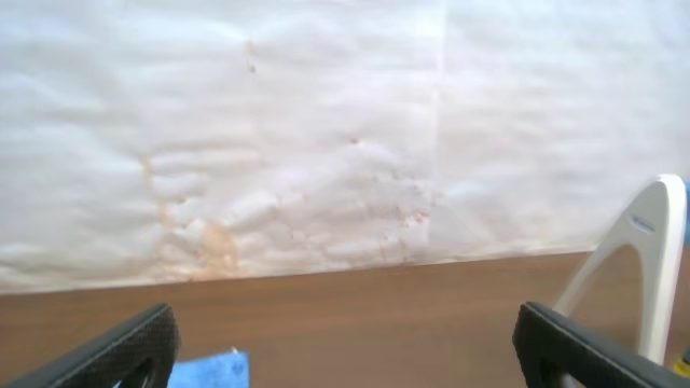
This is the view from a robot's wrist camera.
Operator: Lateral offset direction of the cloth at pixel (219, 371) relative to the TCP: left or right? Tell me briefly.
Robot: Confirmed: left.
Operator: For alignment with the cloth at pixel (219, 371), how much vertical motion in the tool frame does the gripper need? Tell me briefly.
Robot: About 33.8 centimeters down.
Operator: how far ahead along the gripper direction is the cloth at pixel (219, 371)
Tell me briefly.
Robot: Around 22.4 centimeters forward.
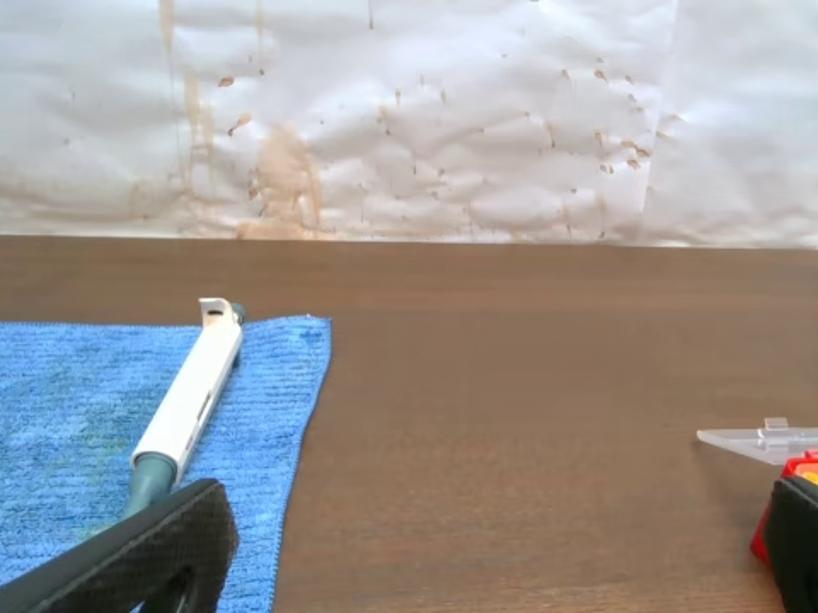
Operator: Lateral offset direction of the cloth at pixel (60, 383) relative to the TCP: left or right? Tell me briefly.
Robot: Confirmed: left.
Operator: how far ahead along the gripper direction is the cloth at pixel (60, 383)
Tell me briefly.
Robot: Around 21.6 centimeters forward.
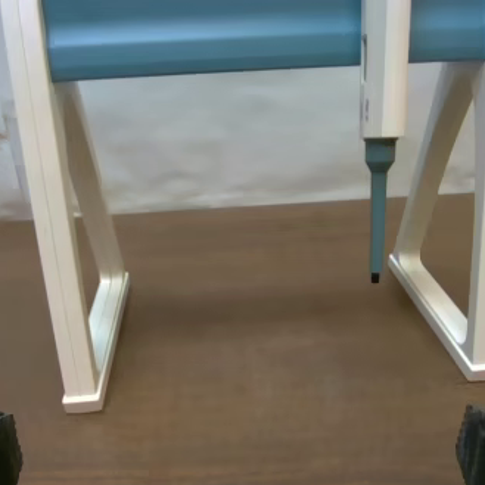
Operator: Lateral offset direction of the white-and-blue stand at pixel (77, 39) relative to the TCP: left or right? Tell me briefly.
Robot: Confirmed: left.
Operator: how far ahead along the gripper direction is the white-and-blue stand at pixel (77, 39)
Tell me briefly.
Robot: Around 22.8 centimeters forward.
